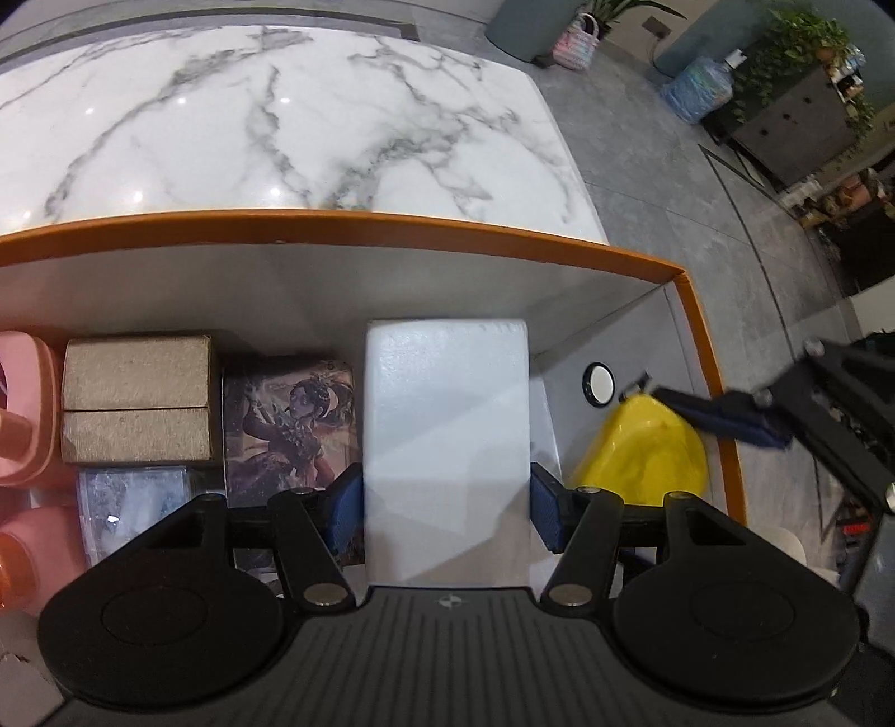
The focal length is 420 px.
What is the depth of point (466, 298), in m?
0.142
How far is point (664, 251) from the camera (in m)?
1.102
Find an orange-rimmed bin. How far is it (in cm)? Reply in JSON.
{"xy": [392, 221], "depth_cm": 9.3}
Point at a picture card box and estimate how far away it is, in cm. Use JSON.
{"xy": [291, 425], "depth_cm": 15.3}
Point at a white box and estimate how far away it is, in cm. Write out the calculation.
Location: (446, 425)
Edge pixels: (363, 454), (530, 452)
Apparent size = sqrt((530 - 363)^2 + (454 - 452)^2) = 167 px
Physical size ≈ 5.4 cm
Depth = focal length * physical size / apparent size = 420 * 5.4 / 167 = 13.6 cm
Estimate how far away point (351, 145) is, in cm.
23.8
